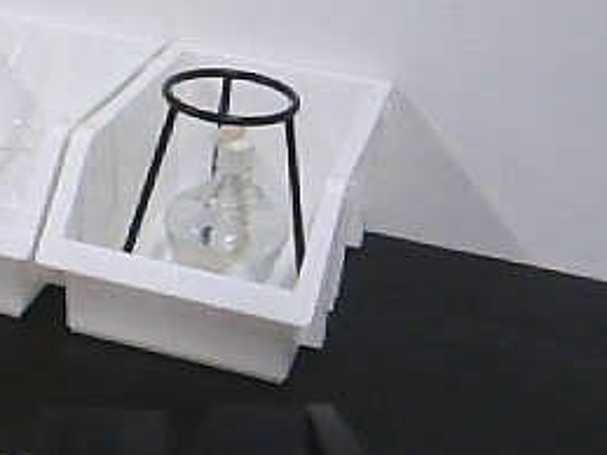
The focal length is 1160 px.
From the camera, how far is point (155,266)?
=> about 60.9 cm
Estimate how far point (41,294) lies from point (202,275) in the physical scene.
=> about 13.2 cm
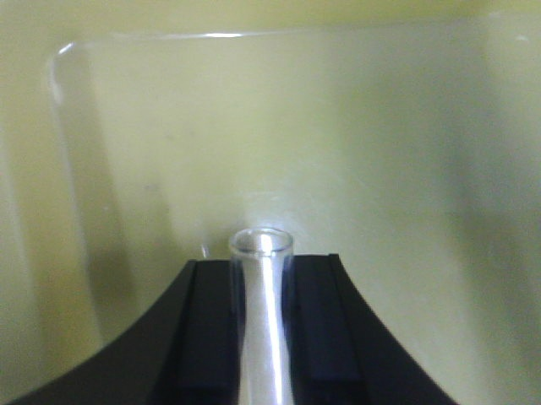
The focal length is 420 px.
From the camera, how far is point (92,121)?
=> about 14.1 cm
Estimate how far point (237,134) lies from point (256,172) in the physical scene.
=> about 1.6 cm
